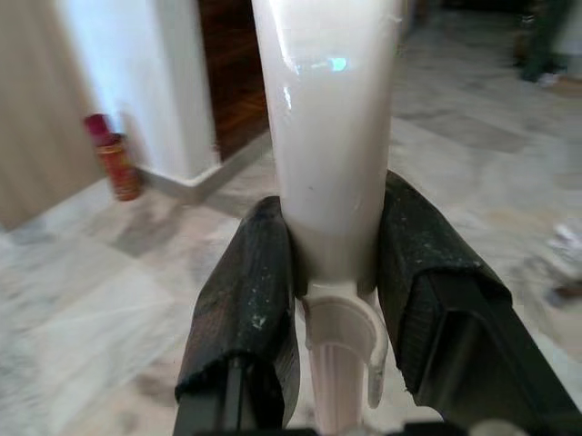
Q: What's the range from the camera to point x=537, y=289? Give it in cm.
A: Roughly 101.7 centimeters.
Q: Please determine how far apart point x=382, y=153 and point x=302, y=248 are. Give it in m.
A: Estimated: 0.024 meters.
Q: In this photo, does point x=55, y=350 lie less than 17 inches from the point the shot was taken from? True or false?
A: False.
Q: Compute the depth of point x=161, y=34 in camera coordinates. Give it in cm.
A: Looks like 94.3 centimeters.
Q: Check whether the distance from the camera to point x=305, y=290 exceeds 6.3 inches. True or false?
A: False.
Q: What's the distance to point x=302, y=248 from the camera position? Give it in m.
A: Looks like 0.074 meters.
